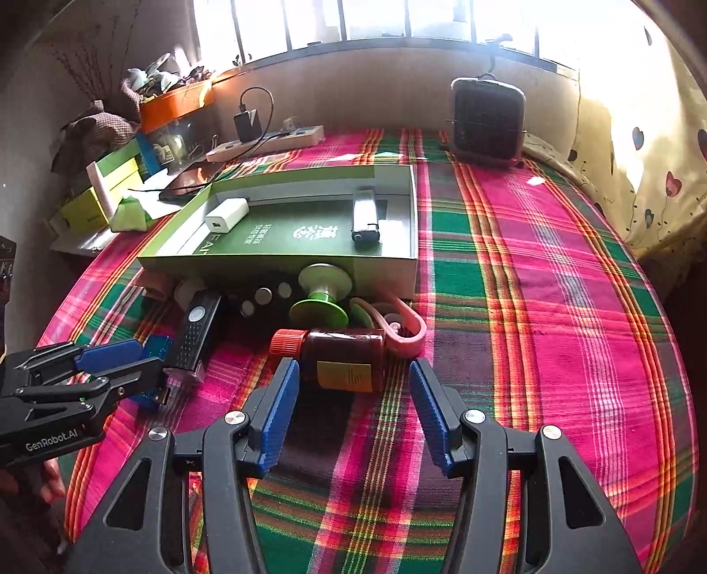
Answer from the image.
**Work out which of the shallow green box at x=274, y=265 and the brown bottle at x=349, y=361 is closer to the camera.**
the brown bottle

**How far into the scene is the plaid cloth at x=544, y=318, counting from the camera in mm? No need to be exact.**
about 153 mm

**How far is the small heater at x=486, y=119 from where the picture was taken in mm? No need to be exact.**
about 287 mm

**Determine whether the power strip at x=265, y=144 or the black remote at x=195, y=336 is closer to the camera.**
the black remote

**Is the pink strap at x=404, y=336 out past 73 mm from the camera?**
yep

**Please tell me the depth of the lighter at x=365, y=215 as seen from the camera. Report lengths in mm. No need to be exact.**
about 228 mm

